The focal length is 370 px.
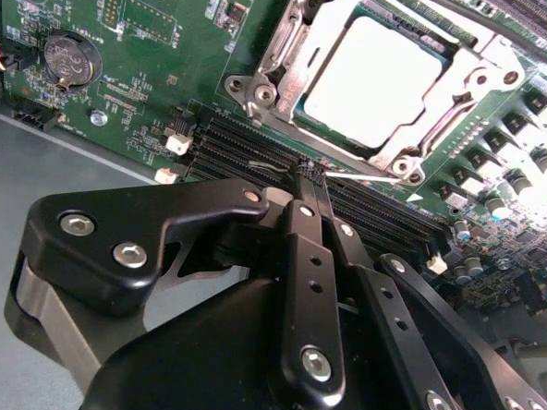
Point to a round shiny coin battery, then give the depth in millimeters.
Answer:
(67,61), 151 millimeters

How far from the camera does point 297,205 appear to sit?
0.120 m

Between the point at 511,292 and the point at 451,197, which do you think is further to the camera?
the point at 511,292

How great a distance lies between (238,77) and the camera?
5.99 inches

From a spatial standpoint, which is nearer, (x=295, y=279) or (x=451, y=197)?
(x=295, y=279)

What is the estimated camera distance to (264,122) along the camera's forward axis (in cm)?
16.2

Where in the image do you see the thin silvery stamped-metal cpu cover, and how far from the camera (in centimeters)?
(289, 43), 13.7 centimeters

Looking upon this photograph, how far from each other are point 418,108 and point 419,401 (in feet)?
0.379

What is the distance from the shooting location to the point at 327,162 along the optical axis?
175mm

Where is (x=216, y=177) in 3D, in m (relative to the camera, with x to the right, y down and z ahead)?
(-0.029, -0.014, 0.185)

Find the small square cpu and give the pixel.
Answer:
(372, 80)

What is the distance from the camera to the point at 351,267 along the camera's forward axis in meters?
0.104

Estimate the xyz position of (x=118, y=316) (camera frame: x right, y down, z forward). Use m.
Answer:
(-0.030, 0.022, 0.070)

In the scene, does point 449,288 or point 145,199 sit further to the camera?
point 449,288

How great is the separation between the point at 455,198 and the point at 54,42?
188 millimetres

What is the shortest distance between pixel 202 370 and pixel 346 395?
0.091 feet

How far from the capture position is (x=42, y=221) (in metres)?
0.070

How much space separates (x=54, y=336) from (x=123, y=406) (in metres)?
0.029

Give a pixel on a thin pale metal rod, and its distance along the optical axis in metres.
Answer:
(358, 177), 0.175 metres

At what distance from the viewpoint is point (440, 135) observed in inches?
6.08

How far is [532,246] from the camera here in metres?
0.196
